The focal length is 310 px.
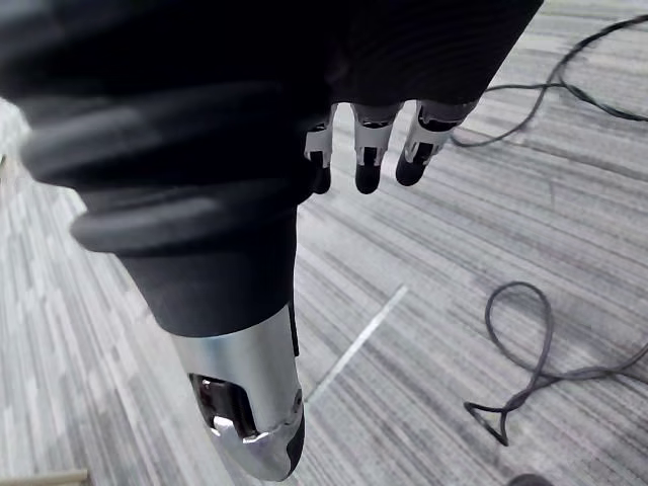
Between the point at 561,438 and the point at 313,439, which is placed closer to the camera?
the point at 561,438

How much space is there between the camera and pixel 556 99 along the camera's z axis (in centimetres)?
56.5

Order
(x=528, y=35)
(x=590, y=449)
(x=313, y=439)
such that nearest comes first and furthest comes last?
1. (x=590, y=449)
2. (x=313, y=439)
3. (x=528, y=35)

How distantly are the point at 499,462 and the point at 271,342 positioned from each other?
442 mm

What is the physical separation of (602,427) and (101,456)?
2.946ft

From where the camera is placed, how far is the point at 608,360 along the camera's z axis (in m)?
0.365

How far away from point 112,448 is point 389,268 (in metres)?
0.711

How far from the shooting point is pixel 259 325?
6.5 cm

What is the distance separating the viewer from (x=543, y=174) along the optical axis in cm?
51.0

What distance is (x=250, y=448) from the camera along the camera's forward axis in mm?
73

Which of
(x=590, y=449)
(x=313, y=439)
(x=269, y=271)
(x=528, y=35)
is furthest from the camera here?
(x=528, y=35)

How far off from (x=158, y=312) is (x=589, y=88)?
0.771 meters

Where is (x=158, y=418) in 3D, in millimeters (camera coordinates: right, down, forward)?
(-333, 347, 650)

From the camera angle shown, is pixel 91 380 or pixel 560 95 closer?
pixel 560 95

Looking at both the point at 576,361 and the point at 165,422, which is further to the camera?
the point at 165,422

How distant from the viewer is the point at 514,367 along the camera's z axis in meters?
0.405

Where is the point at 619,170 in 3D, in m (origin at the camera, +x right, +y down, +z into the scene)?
(0.454, -0.126, 0.455)

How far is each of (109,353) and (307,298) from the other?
61.7 centimetres

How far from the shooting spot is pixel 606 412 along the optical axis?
34.4cm

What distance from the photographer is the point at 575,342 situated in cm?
38.8

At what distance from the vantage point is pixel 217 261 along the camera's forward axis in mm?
55

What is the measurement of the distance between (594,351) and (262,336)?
48.1cm

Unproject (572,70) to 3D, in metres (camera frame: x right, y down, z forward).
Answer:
(0.488, -0.350, 0.578)
